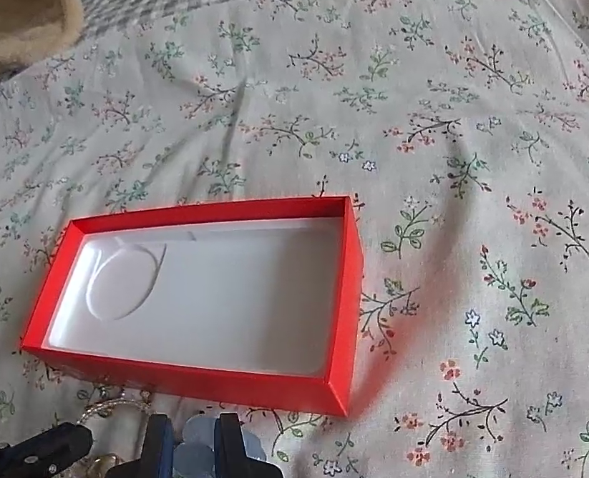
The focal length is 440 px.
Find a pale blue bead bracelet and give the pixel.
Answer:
(195, 467)

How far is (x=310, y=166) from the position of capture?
311 mm

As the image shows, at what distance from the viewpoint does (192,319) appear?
0.222m

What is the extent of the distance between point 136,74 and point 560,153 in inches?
16.52

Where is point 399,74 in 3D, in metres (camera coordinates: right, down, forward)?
(0.103, -0.155, 0.387)

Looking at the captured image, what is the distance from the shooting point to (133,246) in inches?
10.42

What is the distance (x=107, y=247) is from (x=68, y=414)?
0.116 meters

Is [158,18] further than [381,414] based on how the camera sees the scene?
Yes

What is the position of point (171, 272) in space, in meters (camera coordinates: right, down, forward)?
(-0.070, 0.019, 0.246)

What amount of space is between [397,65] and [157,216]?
0.278m

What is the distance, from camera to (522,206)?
0.856 feet

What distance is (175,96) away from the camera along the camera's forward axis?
1.431 ft

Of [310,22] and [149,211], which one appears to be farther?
[310,22]

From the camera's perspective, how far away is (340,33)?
405 mm

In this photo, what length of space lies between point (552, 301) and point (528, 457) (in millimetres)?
88

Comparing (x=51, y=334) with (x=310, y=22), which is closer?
(x=51, y=334)

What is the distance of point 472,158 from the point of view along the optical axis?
11.19 inches

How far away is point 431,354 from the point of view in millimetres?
216
